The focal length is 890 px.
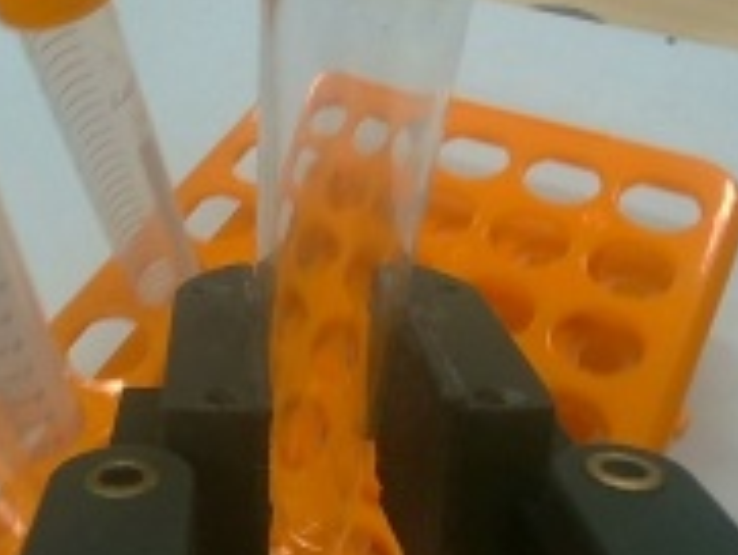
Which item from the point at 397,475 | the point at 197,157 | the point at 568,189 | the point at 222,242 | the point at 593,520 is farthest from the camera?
the point at 197,157

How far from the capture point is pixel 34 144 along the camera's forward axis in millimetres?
313

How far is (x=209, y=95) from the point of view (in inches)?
12.96

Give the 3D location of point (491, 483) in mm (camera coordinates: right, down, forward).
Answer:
(11, 18, 79)

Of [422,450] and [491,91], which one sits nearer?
[422,450]

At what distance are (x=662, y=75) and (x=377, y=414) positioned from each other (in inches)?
10.59

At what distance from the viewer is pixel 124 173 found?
0.539 ft

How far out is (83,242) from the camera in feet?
0.905

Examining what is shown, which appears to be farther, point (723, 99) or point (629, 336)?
point (723, 99)

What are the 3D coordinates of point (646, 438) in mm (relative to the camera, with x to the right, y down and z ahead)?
(50, 30, 167)

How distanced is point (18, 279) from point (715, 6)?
1.136 feet

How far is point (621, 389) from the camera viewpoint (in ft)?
0.572

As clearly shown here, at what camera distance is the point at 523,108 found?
32.0 cm

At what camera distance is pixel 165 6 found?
376 mm

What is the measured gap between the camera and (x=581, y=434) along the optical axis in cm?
17.1

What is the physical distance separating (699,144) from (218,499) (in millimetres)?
263

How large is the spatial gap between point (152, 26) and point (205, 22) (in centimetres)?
2.2

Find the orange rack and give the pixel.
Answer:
(593,246)

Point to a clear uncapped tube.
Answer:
(364, 108)
